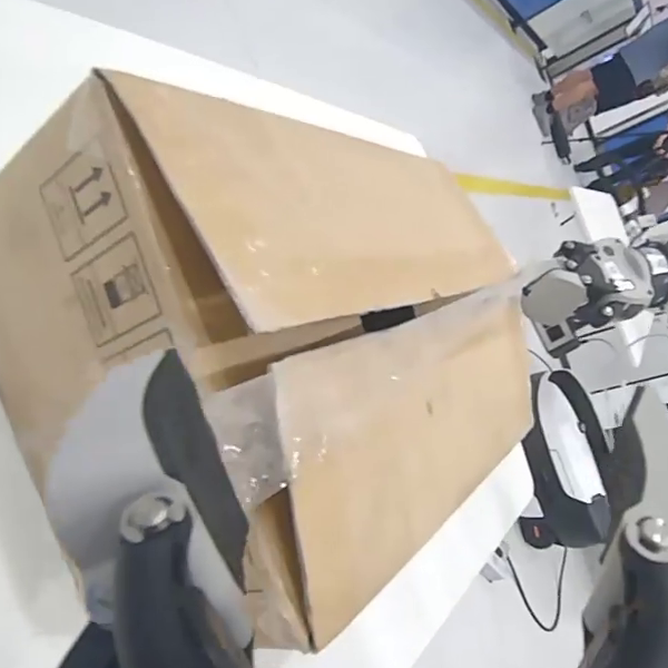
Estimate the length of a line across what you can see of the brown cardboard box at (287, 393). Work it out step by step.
Physical span ≈ 25.9 cm
Opposite edges: (24, 147), (434, 530)
Span in the image = √((434 - 24)² + (530 - 147)²) = 561 px
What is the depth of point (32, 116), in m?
0.325
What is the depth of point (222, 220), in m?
0.195
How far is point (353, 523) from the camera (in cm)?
22.7
